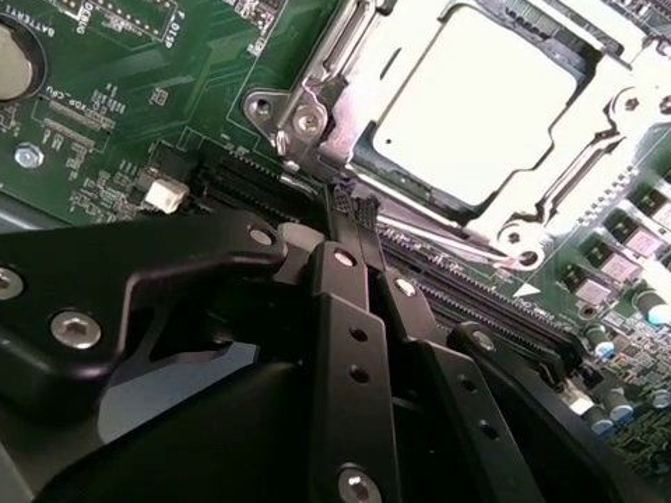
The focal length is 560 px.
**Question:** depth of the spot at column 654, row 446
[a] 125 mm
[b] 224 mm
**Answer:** b

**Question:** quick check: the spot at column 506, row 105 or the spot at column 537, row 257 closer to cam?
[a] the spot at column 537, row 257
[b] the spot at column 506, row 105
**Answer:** b

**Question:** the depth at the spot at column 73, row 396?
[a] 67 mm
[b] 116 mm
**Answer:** a

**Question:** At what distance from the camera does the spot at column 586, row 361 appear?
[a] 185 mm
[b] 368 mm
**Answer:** a

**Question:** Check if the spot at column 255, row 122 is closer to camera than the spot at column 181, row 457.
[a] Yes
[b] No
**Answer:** b

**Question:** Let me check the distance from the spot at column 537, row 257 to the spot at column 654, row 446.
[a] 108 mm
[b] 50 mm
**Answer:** a

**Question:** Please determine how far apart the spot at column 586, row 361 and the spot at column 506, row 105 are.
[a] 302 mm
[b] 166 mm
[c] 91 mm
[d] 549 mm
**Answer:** c

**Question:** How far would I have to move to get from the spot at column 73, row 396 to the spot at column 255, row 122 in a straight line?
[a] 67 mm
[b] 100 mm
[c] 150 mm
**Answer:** b

